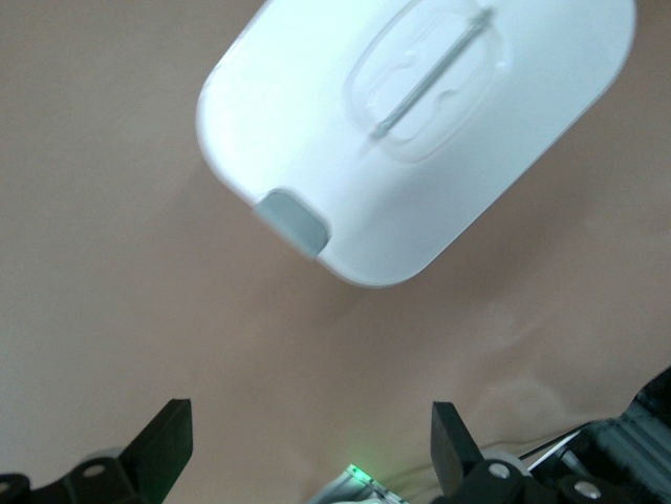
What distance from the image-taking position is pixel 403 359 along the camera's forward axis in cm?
59.5

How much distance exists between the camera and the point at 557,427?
0.712m

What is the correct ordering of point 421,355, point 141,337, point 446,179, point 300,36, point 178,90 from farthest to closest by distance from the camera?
point 421,355, point 141,337, point 178,90, point 446,179, point 300,36

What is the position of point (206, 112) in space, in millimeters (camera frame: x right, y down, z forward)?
(-98, -106, 299)

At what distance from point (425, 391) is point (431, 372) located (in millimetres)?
36

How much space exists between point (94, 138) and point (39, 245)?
141 millimetres

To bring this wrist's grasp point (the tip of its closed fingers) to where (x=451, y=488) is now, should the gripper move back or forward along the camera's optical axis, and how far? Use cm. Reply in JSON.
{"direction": "back", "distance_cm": 4.4}

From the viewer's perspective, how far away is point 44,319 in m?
0.484

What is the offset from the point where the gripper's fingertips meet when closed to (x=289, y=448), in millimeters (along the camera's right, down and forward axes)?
(-66, 237, 465)

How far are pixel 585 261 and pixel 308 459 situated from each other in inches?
20.35

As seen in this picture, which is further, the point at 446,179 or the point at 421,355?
the point at 421,355

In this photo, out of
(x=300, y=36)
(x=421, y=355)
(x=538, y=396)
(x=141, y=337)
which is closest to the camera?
(x=300, y=36)

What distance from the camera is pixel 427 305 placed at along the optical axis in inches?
22.26

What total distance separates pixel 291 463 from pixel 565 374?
468 millimetres

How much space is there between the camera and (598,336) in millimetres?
643

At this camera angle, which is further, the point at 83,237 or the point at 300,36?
the point at 83,237

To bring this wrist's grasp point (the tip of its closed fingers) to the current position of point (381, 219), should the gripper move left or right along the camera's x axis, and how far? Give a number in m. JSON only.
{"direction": "right", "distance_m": 0.048}

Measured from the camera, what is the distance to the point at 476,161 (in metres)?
0.362

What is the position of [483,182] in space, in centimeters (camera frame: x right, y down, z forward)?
(13.2, -6.8, 36.8)

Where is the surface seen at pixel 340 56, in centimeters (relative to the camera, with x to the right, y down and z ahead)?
(0.1, -15.0, 30.3)

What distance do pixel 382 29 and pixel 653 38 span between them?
0.384 metres

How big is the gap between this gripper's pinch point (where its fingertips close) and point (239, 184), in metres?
0.212

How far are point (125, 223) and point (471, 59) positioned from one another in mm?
392

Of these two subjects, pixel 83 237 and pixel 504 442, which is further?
pixel 504 442

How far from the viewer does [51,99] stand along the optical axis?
0.402 m

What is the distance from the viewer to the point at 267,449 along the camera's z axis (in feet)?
2.043

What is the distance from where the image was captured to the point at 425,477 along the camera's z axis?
2.305ft
